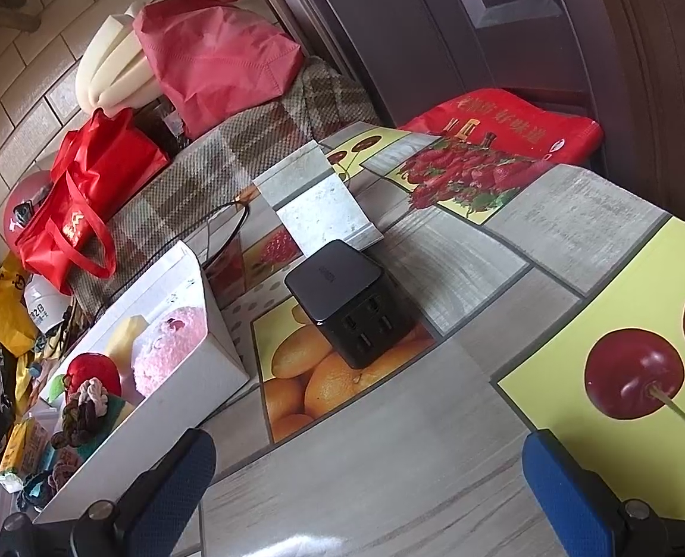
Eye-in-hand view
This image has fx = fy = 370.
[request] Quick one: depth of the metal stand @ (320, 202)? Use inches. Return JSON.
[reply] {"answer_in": 10.9}
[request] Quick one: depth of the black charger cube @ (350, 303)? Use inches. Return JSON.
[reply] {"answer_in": 6.4}
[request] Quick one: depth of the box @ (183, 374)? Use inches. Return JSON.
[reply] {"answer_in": 7.5}
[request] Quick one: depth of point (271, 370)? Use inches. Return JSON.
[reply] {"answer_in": 8.4}
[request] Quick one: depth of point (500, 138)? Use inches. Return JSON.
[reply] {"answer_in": 19.4}
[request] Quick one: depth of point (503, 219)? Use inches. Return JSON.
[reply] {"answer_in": 7.6}
